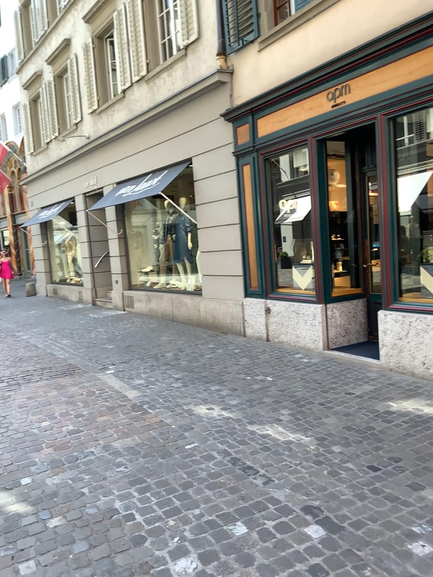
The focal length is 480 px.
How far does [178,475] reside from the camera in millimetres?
3207

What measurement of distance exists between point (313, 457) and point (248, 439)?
1.86ft

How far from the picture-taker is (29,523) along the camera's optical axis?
109 inches

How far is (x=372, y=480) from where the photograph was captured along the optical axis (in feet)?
10.0

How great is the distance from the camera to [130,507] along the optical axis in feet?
9.34

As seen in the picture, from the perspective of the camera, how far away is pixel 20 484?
3.24 meters

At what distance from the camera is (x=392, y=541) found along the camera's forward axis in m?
2.45

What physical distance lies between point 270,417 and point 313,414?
0.37 metres

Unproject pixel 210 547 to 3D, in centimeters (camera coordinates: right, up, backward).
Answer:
(-4, -133, -246)

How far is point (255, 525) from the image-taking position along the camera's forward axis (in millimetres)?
2621

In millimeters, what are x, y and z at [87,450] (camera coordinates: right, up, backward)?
(-987, -1251, -3672)

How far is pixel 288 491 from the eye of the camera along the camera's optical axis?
9.68 feet

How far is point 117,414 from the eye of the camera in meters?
4.44

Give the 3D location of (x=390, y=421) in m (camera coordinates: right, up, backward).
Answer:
(1.41, -1.10, -3.94)
